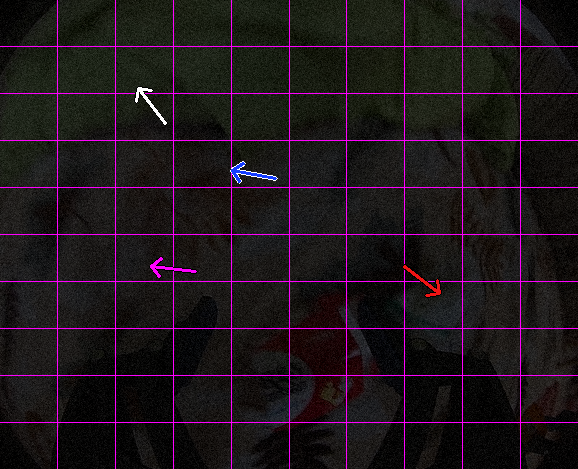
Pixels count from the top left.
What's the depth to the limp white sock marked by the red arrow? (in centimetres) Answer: 14.1 centimetres
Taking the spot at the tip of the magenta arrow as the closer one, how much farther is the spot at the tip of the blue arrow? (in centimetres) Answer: 4.2 centimetres
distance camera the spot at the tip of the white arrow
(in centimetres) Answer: 12.0 centimetres
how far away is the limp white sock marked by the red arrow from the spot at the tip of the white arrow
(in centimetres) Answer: 29.5 centimetres
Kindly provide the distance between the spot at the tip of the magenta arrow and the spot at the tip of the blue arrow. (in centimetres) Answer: 10.8 centimetres
